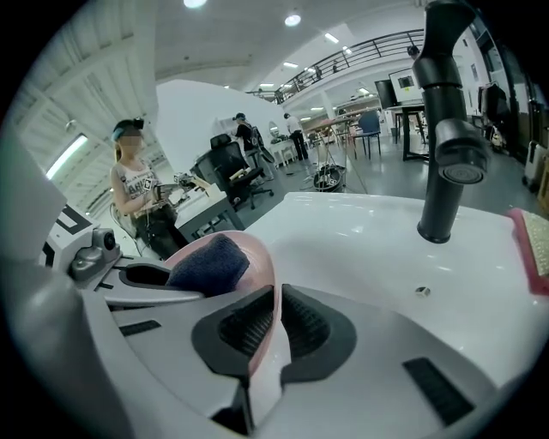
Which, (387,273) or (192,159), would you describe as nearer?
(387,273)

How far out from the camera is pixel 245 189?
193.5 cm

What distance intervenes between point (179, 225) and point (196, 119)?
9.766ft

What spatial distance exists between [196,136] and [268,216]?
3.18 m

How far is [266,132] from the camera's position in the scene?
3.59m

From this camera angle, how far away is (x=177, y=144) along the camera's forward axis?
1.95 metres

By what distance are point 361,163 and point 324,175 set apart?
3.419 feet

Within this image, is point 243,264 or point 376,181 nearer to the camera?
point 243,264

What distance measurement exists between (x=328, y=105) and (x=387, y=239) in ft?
20.44

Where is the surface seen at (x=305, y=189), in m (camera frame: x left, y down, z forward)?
(-0.368, -0.446, 1.696)

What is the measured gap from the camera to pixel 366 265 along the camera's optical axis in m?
0.14

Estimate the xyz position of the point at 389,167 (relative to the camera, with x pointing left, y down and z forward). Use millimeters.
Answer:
(-1506, -741, 1366)

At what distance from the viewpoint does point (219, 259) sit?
128mm

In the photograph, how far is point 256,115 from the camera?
10.848ft

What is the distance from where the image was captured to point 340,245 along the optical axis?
175 millimetres

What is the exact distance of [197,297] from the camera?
0.336 ft

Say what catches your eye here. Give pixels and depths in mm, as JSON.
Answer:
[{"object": "cloth", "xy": [211, 265], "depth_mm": 121}]
